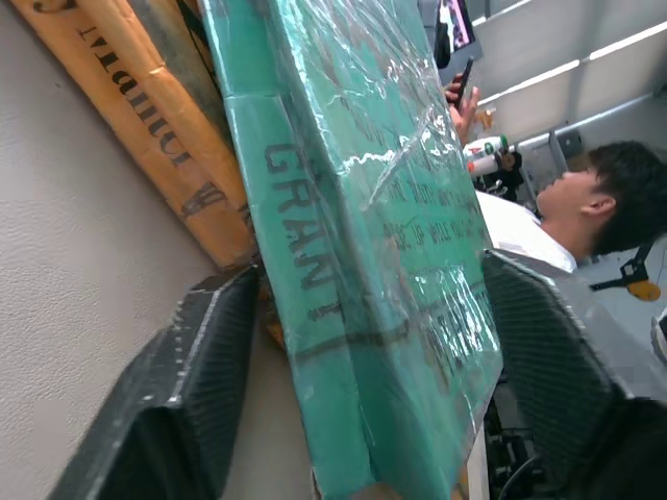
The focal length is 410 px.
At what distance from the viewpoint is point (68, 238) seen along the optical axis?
3.59 inches

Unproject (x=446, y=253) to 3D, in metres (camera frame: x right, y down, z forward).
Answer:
(0.041, 0.001, 0.148)

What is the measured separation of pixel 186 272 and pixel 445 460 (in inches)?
3.11

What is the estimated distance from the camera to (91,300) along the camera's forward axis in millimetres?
91

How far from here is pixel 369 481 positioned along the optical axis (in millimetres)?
83

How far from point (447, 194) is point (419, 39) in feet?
0.339

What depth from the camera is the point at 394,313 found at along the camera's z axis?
0.288 ft

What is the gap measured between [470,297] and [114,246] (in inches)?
4.74

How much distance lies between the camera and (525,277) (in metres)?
0.080

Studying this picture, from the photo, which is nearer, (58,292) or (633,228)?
(58,292)

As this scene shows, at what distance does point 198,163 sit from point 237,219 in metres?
0.016

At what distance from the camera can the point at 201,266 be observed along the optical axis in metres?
0.117

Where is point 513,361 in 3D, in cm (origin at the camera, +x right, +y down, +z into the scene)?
(3.7, 2.3, 8.5)

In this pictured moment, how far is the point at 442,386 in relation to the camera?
99 millimetres

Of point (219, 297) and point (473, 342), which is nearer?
point (219, 297)

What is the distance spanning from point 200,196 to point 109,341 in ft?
0.130

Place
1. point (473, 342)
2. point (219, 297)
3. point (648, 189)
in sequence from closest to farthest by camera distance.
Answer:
1. point (219, 297)
2. point (473, 342)
3. point (648, 189)

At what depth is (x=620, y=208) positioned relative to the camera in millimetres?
855

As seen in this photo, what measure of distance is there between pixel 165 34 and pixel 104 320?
7.0 centimetres

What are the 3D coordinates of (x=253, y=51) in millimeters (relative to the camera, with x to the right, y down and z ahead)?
(-18, -46, 94)

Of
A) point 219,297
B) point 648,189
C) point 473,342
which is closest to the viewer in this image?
point 219,297

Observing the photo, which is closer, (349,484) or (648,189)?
(349,484)

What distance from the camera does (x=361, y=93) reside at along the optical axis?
120mm
